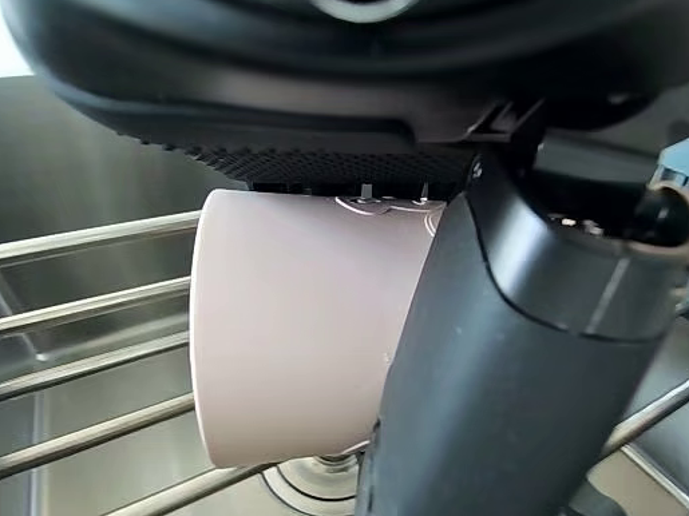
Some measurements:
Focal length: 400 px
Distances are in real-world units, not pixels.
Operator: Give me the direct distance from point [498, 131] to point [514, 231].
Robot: Roughly 1.6 cm.
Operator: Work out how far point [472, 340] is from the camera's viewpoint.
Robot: Roughly 6.2 cm.
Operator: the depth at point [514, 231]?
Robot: Roughly 5.4 cm.
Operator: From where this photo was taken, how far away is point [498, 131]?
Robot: Roughly 5.9 cm.
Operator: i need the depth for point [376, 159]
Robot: Roughly 8.3 cm.
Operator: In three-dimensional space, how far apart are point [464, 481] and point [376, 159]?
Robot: Roughly 6.3 cm.
